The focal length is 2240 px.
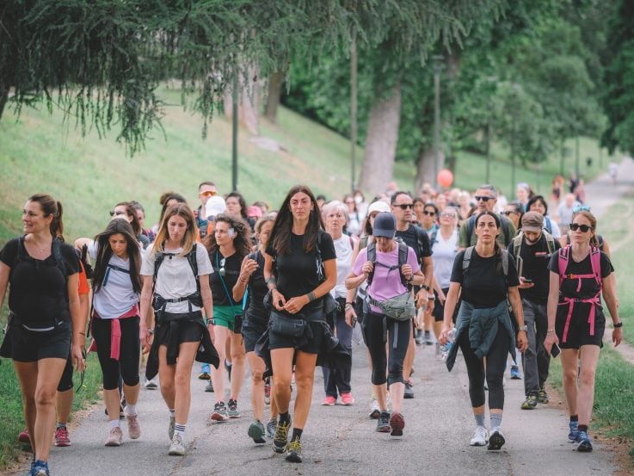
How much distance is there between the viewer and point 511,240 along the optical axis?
2286 centimetres

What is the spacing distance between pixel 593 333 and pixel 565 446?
0.93 metres

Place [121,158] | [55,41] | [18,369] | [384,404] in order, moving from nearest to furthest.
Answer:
[18,369] → [384,404] → [55,41] → [121,158]

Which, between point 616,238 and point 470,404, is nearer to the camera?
point 470,404

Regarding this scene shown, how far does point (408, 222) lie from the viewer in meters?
22.0

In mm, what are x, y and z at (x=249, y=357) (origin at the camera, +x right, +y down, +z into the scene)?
(-556, 991, 18535)

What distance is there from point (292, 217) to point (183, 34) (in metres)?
9.98

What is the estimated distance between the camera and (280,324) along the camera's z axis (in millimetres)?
16549

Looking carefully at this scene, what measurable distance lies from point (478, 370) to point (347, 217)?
1083cm

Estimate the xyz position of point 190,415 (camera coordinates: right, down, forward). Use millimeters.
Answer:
(-1163, 1629, 20570)

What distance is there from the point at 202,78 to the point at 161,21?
64.4 inches

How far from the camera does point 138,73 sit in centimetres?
2712

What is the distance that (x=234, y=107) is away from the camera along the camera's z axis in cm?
3726

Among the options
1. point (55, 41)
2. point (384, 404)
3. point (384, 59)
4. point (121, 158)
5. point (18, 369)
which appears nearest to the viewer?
point (18, 369)

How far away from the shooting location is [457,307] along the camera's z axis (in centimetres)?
1934

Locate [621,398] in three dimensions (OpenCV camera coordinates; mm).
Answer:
(2955, 1553, 21686)

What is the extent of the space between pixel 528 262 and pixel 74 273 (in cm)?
656

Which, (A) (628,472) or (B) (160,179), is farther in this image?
(B) (160,179)

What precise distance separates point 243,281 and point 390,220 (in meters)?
1.35

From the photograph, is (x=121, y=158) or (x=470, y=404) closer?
(x=470, y=404)

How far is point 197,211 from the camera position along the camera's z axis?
27.7 meters

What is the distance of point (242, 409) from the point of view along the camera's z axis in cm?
2132

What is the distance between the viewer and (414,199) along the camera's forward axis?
106 ft
